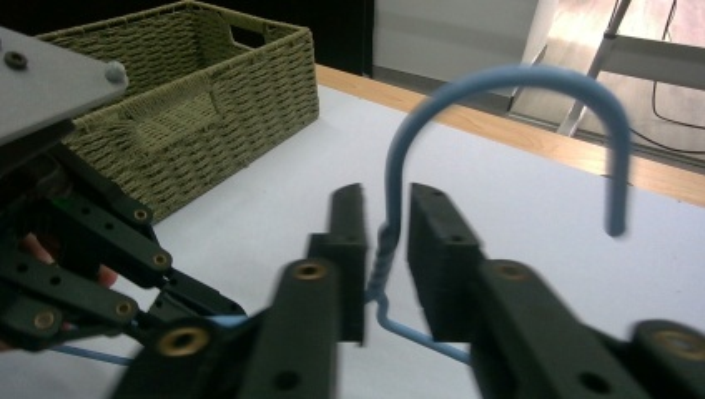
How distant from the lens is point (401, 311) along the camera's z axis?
285 millimetres

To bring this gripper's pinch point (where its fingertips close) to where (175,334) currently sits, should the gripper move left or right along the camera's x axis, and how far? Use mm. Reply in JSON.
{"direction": "left", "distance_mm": 37}

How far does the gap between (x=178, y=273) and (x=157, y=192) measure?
0.222 metres

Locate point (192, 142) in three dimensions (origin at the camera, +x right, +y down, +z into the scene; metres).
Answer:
(-0.159, -0.057, 0.358)

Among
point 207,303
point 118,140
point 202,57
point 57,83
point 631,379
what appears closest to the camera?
point 631,379

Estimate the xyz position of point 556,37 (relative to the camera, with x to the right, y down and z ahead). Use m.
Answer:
(1.319, -1.045, 2.317)

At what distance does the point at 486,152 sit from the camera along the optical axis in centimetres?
43.4

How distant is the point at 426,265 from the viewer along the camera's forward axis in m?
0.084

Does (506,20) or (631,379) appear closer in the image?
(631,379)

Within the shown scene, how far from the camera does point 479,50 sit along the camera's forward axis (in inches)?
66.61

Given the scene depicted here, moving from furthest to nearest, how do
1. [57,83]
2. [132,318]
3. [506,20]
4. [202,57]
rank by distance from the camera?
[506,20] → [202,57] → [132,318] → [57,83]

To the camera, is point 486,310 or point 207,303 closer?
point 486,310

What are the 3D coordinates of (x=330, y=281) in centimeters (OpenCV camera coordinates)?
(-0.4, 1.5, 6.6)

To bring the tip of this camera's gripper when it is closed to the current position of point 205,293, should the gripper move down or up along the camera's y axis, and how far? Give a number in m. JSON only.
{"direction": "down", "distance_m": 0.035}

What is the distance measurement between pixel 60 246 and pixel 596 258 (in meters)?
0.380

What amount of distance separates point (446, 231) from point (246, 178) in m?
0.358

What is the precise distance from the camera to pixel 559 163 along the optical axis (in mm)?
416

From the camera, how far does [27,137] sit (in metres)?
0.103

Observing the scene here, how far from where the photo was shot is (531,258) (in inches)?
12.60

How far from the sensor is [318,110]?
0.491m

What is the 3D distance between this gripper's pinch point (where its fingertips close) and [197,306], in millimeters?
94

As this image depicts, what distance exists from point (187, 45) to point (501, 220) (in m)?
0.533

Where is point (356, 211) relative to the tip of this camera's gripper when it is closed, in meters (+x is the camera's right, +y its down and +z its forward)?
(-0.008, -0.003, -0.022)

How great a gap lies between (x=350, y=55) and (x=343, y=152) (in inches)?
60.55

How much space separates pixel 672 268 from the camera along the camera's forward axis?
12.20 inches

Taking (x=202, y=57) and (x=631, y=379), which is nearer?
(x=631, y=379)

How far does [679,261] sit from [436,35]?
166.2 centimetres
